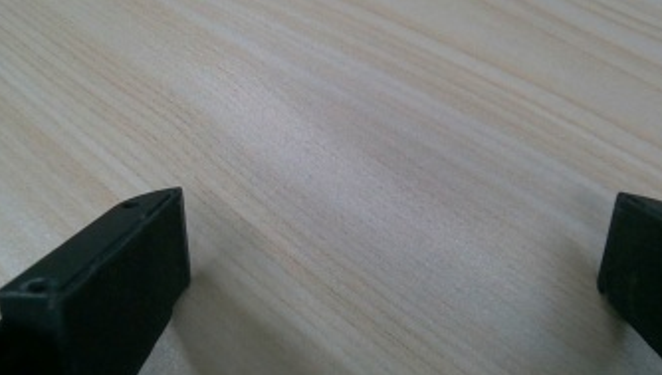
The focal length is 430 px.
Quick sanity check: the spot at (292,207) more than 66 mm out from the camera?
yes
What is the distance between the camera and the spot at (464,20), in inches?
5.1 in from the camera.
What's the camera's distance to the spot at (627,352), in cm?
8.9 cm or so.
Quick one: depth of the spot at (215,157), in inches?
It's 4.5 in away.
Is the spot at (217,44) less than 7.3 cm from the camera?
no
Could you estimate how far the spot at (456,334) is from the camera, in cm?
It's 9.3 cm away.
